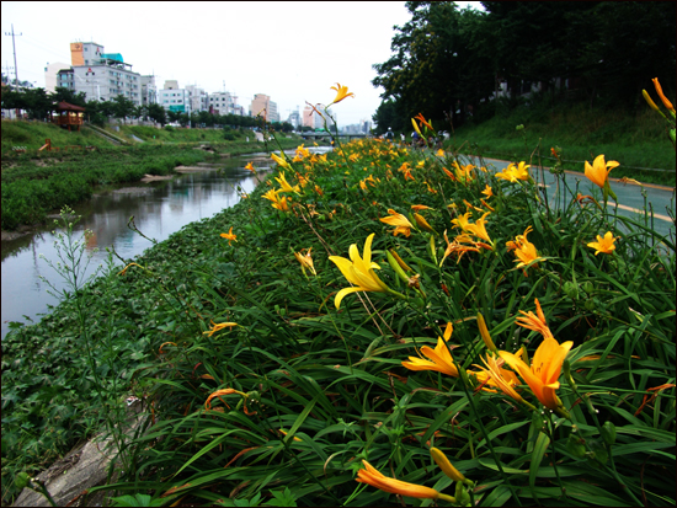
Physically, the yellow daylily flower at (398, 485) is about 10.7 cm in length.
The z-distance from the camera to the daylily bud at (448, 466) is 53.0 cm.
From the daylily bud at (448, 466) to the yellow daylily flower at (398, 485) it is 5.7 cm.
